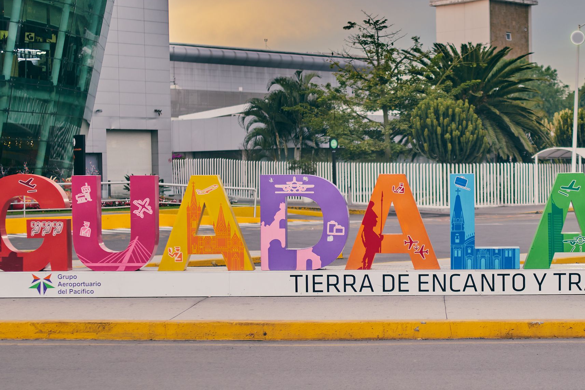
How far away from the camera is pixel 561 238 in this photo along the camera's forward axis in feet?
42.6

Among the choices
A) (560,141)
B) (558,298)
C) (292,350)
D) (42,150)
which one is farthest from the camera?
(560,141)

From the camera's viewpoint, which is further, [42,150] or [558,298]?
[42,150]

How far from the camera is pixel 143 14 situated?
58.1m

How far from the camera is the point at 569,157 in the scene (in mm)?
53943

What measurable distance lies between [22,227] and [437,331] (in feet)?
63.3

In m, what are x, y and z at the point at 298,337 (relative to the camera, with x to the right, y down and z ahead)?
(0.08, 1.63, 11.01)

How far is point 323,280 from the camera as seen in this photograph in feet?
43.9

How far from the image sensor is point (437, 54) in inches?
1994

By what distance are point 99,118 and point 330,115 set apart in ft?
48.4

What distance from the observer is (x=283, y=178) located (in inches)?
531

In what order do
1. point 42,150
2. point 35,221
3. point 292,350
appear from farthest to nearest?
point 42,150
point 35,221
point 292,350

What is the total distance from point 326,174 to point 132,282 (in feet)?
108

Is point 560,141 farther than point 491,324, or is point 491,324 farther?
point 560,141

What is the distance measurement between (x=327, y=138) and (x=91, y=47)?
46.0ft

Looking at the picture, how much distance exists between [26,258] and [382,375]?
23.2 ft

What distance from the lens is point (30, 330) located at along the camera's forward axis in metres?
11.6

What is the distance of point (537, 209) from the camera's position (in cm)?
4022

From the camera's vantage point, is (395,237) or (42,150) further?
(42,150)

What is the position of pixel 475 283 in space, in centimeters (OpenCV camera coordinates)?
(250, 122, 1293)

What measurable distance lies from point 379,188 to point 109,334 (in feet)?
13.8

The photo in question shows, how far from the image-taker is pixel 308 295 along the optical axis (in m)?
13.4

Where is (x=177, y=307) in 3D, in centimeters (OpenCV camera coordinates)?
(-146, 146, 1274)
